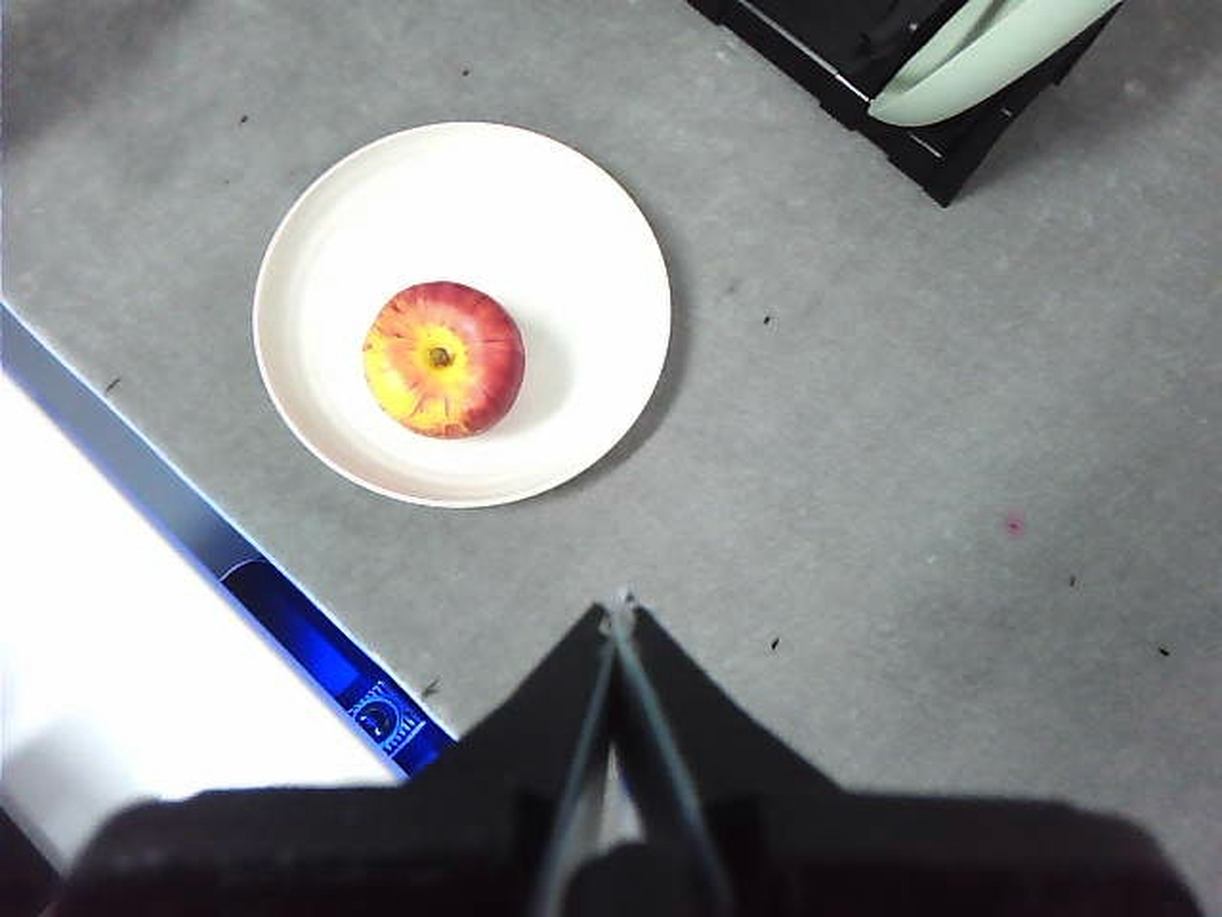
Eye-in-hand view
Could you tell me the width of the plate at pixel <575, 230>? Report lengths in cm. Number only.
20.1

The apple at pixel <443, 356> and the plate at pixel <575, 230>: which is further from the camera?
plate

